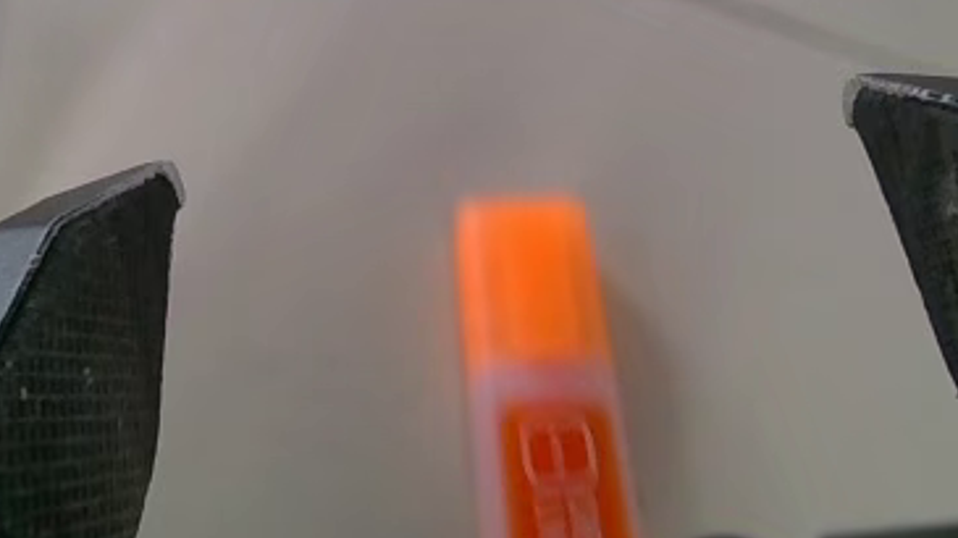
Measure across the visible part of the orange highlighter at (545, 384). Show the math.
Physical size ≈ 2.8 cm
Endpoints: (469, 394), (614, 376)
Apparent size = √((614 − 469)² + (394 − 376)²) = 146 px
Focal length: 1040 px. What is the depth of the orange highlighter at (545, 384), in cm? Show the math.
Depth = focal length × physical size ÷ apparent size = 1040 × 2.8 ÷ 146 = 19.9 cm
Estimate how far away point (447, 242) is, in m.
0.222
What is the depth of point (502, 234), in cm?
20.9
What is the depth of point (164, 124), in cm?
23.2
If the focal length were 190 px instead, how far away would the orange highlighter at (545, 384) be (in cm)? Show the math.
Depth = focal length × physical size ÷ apparent size = 190 × 2.8 ÷ 146 = 3.6 cm
